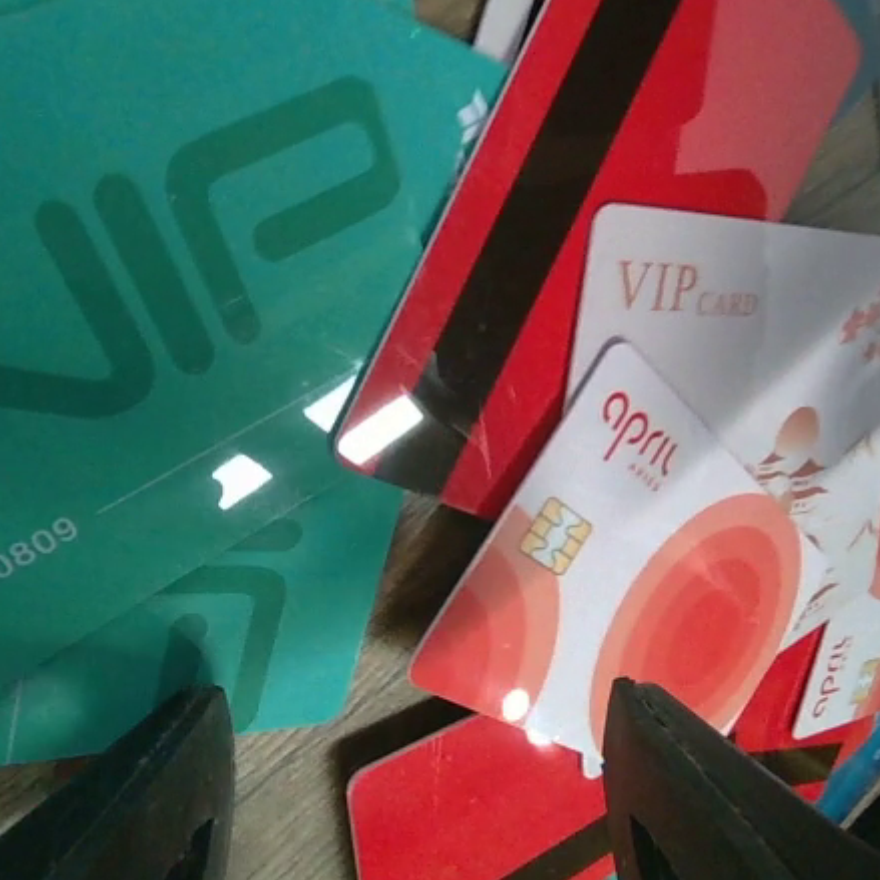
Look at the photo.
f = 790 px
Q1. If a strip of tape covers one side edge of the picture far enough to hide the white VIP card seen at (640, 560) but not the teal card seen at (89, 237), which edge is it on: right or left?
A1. Right.

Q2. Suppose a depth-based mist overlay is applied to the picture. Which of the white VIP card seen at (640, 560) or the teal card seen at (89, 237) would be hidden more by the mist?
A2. The white VIP card.

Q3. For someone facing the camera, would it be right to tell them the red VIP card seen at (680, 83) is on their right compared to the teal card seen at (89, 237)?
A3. No.

